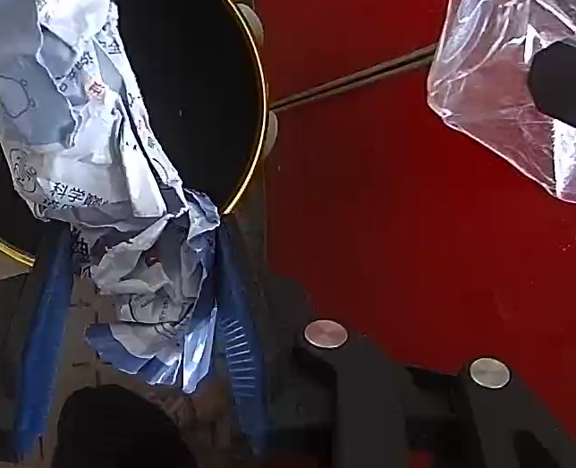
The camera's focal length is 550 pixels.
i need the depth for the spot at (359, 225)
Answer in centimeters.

~58.4 centimeters

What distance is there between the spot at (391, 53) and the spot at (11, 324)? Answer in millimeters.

~473 millimeters

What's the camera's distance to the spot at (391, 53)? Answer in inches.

~19.5 inches

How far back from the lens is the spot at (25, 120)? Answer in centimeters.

~9.6 centimeters

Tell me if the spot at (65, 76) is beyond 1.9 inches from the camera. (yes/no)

Yes

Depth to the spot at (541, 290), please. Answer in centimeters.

~36.0 centimeters

